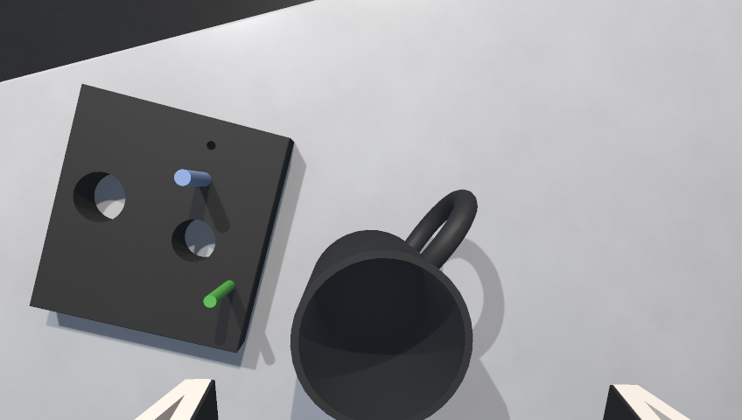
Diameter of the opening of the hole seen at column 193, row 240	2cm
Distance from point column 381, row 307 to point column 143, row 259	13cm
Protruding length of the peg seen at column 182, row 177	3cm
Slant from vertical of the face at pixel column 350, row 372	0°
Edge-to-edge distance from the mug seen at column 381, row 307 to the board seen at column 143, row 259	3cm
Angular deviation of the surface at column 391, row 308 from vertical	90°
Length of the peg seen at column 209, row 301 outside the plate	3cm
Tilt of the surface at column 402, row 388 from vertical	0°
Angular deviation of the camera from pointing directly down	4°
